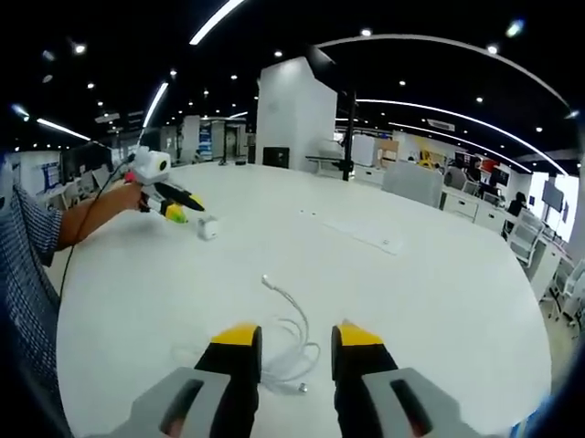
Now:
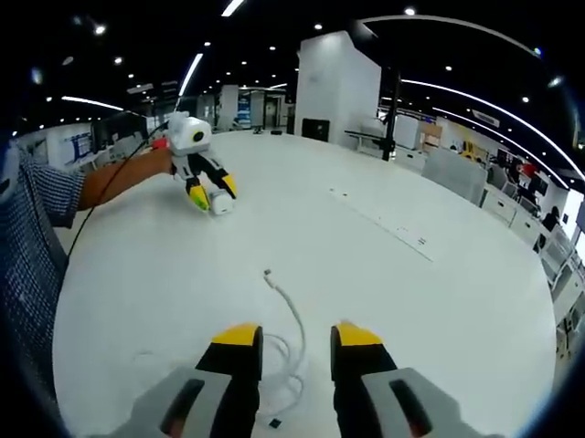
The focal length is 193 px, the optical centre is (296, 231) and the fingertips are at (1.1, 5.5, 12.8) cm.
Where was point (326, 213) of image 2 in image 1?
[299, 230]
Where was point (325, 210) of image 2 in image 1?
[297, 227]
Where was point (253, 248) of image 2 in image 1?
[240, 263]
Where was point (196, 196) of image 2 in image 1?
[173, 213]
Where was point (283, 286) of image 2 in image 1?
[281, 287]
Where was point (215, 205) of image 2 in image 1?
[205, 230]
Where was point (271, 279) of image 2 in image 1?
[268, 282]
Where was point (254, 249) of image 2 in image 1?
[241, 264]
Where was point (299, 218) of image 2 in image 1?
[275, 236]
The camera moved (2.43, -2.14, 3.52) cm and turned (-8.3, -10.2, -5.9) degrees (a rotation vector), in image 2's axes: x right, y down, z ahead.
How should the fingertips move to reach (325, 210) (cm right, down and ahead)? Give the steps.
Same point in image 1: (297, 227)
Lens distortion: too large to triangulate
Depth ≈ 36.1 cm
Right of the camera ≈ 5.6 cm
Down from the camera ≈ -4.0 cm
From the fingertips = (right, down, depth) - fingertips = (5.6, -4.0, 36.1) - (1.1, 5.5, 12.8) = (4.5, -9.5, 23.3) cm
Would closing now pinch that exact spot? no
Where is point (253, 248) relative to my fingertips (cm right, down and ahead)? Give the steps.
Same point in image 1: (240, 263)
Lens distortion: too large to triangulate
Depth ≈ 25.6 cm
Right of the camera = (x - centre x) × depth / focal length = (253 - 296) × 25.6 / 193 = -5.7 cm
Down from the camera = (y - centre y) × depth / focal length = (248 - 231) × 25.6 / 193 = 2.3 cm
From the fingertips = (right, down, depth) - fingertips = (-5.7, 2.3, 25.6) - (1.1, 5.5, 12.8) = (-6.8, -3.2, 12.8) cm
Would closing now pinch that exact spot? no
